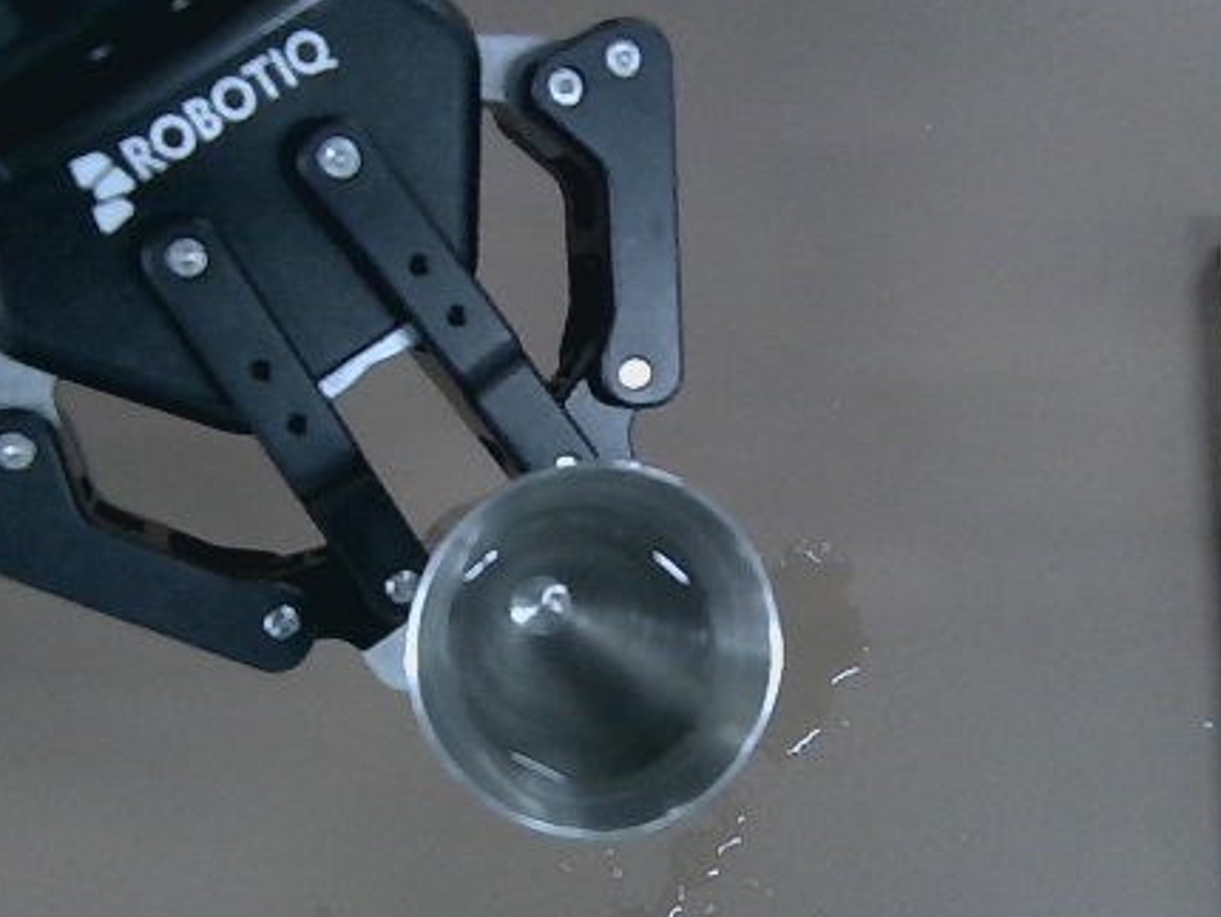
Ignore everything else; how wide is the metal jigger? Report lengths in centimeters.
Answer: 5 centimeters.
Camera-to-metal jigger range? Report lengths in centimeters.
Answer: 19 centimeters.
